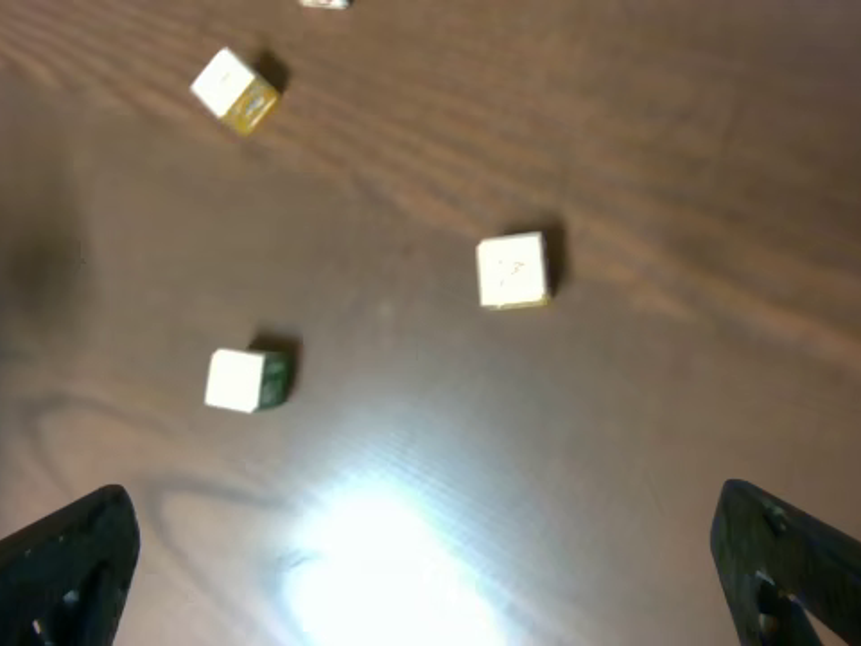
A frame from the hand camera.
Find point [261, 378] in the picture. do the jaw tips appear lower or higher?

The jaw tips are lower in the picture.

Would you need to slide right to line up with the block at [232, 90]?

No

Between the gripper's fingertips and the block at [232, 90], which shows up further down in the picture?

The gripper's fingertips are further down in the picture.

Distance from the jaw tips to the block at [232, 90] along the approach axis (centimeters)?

Roughly 28.2 centimeters ahead of the tips.

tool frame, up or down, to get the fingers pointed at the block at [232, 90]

It's up.

